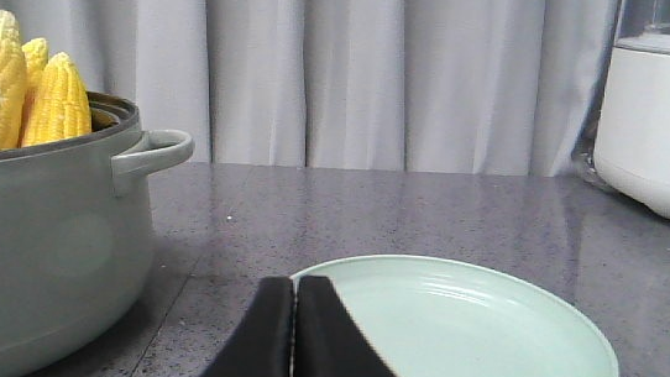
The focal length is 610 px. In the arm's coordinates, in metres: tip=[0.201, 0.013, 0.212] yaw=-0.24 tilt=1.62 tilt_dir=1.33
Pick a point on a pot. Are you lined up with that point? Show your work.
Pot: pixel (12, 263)
Spot straight below the gripper: below the picture
Gap right in the picture ≈ -0.130 m
Gap up in the picture ≈ 0.170 m
Picture right, in the arm's axes = (cos(yaw), sin(yaw)) = (cos(-0.24), sin(-0.24)) = (0.971, -0.238)
Picture up, in the arm's axes = (-sin(yaw), cos(yaw)) = (0.238, 0.971)
Move = gap right × picture right + gap up × picture up = -0.130 × (0.971, -0.238) + 0.170 × (0.238, 0.971) = (-0.086, 0.196) m
Goal = tip + move = (0.201, 0.013) + (-0.086, 0.196) = (0.115, 0.209) m
Distance to move = √((-0.086)² + 0.196²) = 0.214 m
Lined up (within 0.02 m)? 0.214 ≥ 0.02, so no
